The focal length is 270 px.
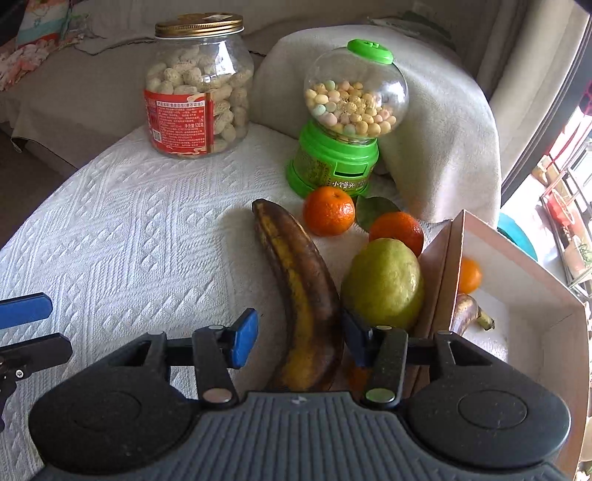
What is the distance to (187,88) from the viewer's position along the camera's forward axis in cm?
20.3

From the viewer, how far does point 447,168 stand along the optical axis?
0.211 m

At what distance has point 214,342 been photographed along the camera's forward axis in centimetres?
8.3

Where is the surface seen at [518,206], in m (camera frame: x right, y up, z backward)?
(1.505, 0.292, -1.428)

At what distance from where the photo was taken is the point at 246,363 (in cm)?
16.6

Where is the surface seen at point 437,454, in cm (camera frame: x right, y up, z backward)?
(2.6, -3.9, -3.7)

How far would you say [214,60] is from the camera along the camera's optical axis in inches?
7.75

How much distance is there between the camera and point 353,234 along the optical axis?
0.795ft

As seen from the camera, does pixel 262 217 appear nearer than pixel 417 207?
Yes

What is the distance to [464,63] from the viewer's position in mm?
388

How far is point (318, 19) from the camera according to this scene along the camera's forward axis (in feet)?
2.039

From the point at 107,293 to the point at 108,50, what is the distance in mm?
1164

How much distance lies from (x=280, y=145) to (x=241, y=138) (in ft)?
0.149

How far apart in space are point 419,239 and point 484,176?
10.2cm

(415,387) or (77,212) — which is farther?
(77,212)

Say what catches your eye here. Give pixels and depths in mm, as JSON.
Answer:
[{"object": "gold-lidded peanut jar", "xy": [195, 85], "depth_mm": 203}, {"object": "green pear", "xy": [384, 281], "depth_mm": 158}, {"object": "brown-spotted banana", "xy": [303, 296], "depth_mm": 165}, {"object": "pink box", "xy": [437, 266], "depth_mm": 189}, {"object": "green candy dispenser", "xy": [343, 147], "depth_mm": 215}]

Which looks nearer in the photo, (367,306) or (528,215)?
(367,306)

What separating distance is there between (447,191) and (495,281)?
0.097 metres
